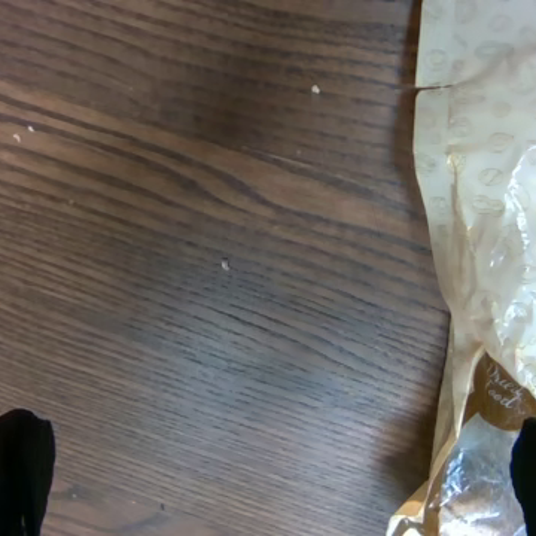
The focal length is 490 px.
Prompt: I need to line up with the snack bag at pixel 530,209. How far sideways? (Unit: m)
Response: Right by 0.063 m.

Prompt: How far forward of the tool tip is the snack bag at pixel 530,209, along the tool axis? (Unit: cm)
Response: 4.2 cm.

